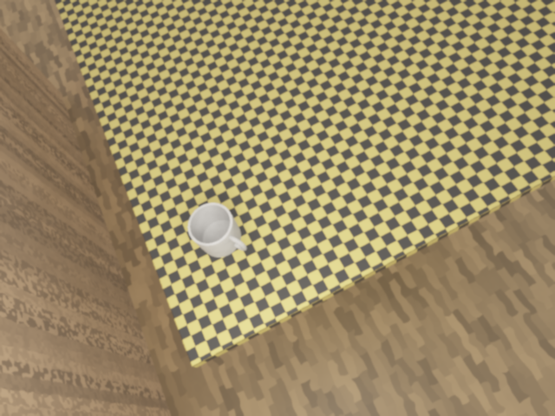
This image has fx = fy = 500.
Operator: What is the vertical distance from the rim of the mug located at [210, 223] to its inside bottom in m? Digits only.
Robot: 0.079
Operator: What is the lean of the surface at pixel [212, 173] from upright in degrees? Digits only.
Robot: 90
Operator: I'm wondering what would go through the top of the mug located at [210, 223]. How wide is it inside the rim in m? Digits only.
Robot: 0.086
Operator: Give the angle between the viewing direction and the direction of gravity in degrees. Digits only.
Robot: 26
